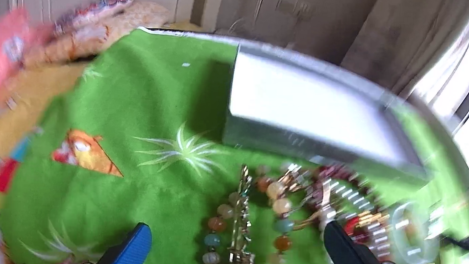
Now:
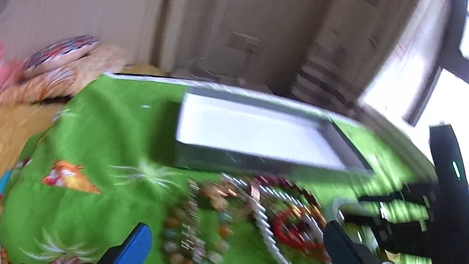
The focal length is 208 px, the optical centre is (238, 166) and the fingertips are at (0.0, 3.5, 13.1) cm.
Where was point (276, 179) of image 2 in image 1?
[342, 172]
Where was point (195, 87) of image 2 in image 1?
[243, 46]
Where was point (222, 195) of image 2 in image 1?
[280, 189]
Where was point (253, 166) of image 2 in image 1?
[314, 153]
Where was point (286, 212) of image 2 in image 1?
[354, 218]
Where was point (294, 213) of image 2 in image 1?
[363, 221]
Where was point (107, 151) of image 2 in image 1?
[134, 117]
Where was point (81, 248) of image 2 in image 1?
[92, 249]
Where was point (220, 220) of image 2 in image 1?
[276, 224]
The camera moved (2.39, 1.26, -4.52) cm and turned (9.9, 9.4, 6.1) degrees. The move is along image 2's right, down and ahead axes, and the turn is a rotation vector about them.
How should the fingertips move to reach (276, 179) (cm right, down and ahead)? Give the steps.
Match in image 1: (342, 172)
Lens distortion: too large to triangulate
Depth ≈ 22.7 cm
Right of the camera = (x - centre x) * depth / focal length = (276 - 238) * 22.7 / 208 = 4.1 cm
Down from the camera = (y - centre y) * depth / focal length = (179 - 166) * 22.7 / 208 = 1.4 cm
From the fingertips = (right, down, depth) - fingertips = (4.1, 1.4, 22.7) - (0.0, 3.5, 13.1) = (4.1, -2.1, 9.6) cm
Would the fingertips close on that exact spot? no
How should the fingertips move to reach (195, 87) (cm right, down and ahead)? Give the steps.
Match in image 1: (243, 46)
Lens distortion: too large to triangulate
Depth ≈ 32.0 cm
Right of the camera ≈ -7.0 cm
Down from the camera ≈ -13.0 cm
From the fingertips = (right, down, depth) - fingertips = (-7.0, -13.0, 32.0) - (0.0, 3.5, 13.1) = (-7.0, -16.5, 18.9) cm
Would the fingertips close on that exact spot? no
